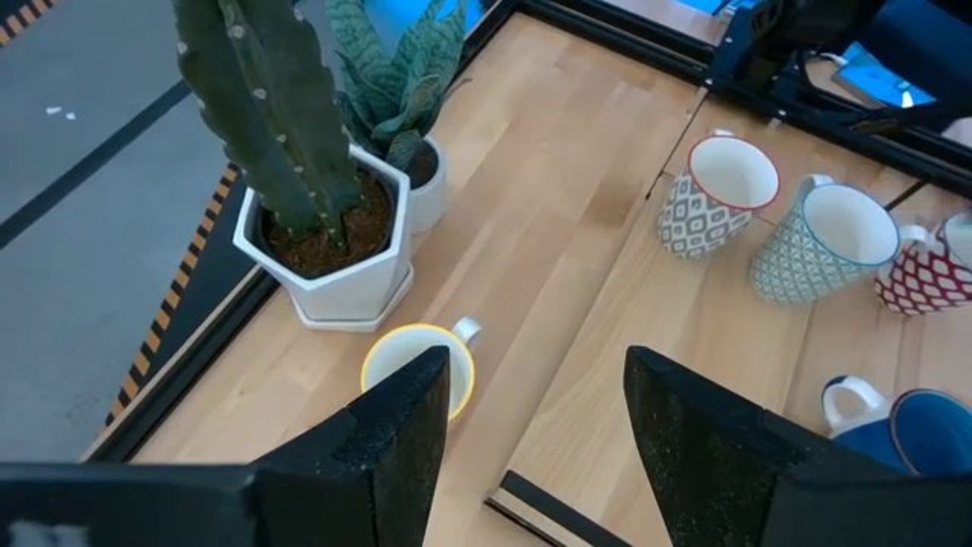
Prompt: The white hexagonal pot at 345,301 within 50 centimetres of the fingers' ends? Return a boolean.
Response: true

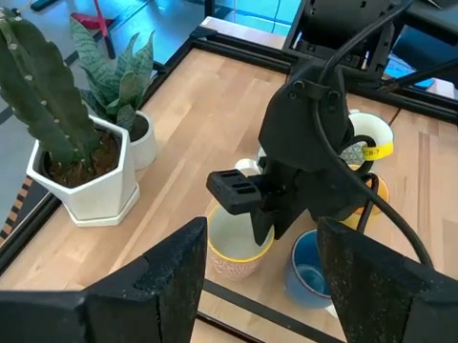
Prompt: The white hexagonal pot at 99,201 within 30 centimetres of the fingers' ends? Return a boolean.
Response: false

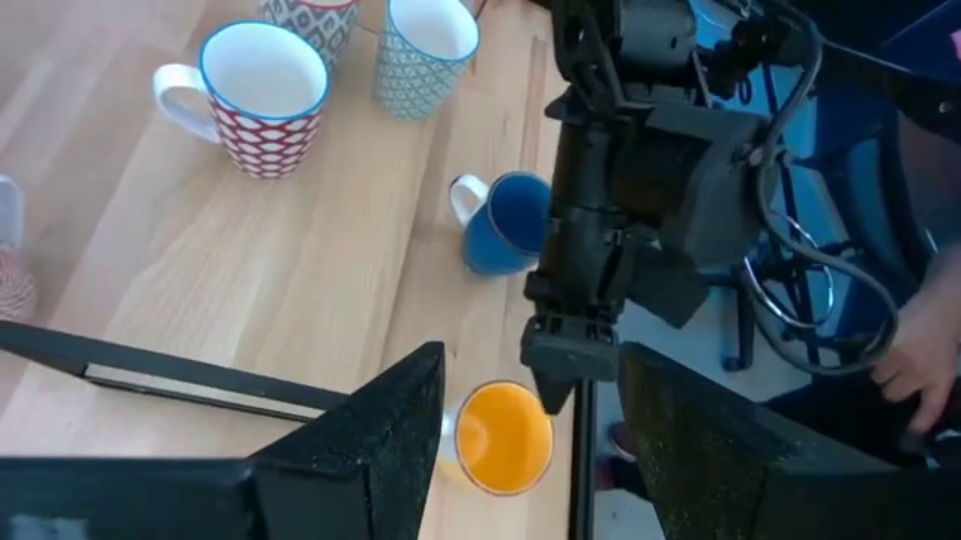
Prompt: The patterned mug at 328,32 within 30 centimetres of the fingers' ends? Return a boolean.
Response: false

